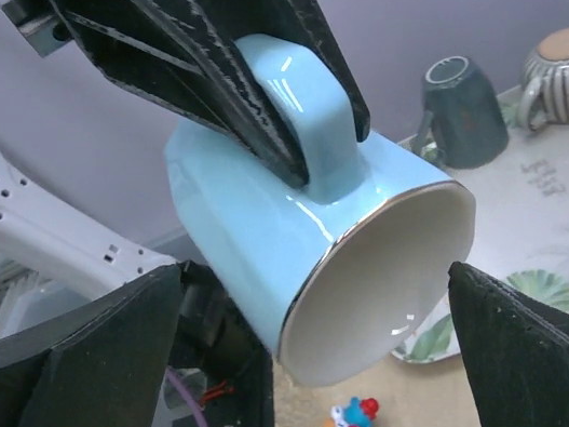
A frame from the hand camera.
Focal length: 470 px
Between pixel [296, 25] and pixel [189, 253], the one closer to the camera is pixel [296, 25].
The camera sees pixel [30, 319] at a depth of 0.84 m.
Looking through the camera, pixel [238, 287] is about 0.14 m away.
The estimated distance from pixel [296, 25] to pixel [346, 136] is 0.03 m.
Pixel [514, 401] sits 0.09 m from the camera.
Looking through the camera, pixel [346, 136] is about 0.11 m away.
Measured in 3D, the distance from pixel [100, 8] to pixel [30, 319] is 0.84 m.
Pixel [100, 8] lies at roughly 0.13 m from the camera.
